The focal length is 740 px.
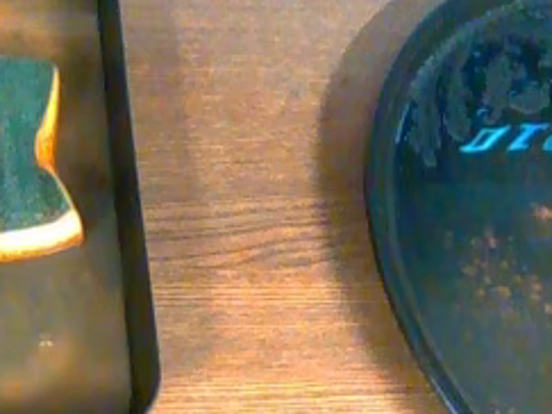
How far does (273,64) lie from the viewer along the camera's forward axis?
0.411 meters

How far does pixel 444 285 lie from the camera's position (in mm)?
367

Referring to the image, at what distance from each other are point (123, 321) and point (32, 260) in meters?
0.051

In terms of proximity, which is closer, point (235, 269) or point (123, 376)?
point (123, 376)

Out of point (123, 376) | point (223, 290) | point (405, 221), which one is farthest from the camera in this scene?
point (405, 221)

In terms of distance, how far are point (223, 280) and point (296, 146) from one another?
0.086 metres

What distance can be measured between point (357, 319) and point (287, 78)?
13.8 cm

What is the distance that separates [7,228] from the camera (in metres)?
0.300

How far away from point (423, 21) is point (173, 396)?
0.249 meters

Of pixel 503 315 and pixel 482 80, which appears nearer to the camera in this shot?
pixel 503 315

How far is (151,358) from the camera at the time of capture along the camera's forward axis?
0.995 feet

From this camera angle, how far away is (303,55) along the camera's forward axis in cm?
41.8

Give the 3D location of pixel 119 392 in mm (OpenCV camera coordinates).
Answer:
(-67, 79, 309)

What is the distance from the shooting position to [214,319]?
0.337m

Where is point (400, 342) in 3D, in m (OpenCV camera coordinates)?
(0.056, 0.063, 0.354)

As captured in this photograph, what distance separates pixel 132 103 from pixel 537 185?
0.706 feet

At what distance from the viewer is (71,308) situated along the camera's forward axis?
1.051 feet

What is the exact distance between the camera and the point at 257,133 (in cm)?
38.9

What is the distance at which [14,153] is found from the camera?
317 millimetres

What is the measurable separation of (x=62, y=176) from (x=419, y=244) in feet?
0.581

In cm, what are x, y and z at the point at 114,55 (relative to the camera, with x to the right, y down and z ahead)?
(-8.2, -7.6, 36.5)

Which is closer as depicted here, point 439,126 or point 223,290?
point 223,290

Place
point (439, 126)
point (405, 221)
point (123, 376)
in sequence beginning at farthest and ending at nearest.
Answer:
point (439, 126), point (405, 221), point (123, 376)
